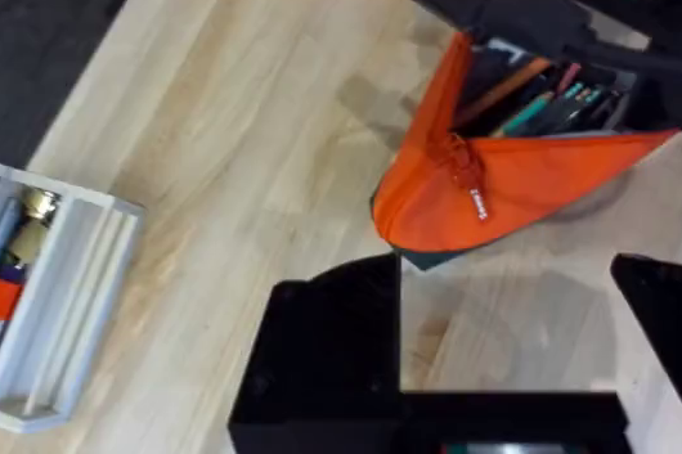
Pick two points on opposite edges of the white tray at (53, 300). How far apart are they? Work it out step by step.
Physical span ≈ 18.7 cm
Edges: (55, 424), (77, 186)
Span in pixels = √((77 - 55)² + (424 - 186)²) = 239 px
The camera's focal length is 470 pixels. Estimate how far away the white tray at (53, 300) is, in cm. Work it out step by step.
Distance = focal length × physical span / span in pixels = 470 × 18.7 / 239 = 36.8 cm
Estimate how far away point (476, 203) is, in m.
0.317
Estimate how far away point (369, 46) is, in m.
0.419
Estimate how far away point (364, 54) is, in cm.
41.8
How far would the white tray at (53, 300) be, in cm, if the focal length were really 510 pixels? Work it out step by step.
Distance = focal length × physical span / span in pixels = 510 × 18.7 / 239 = 39.9 cm
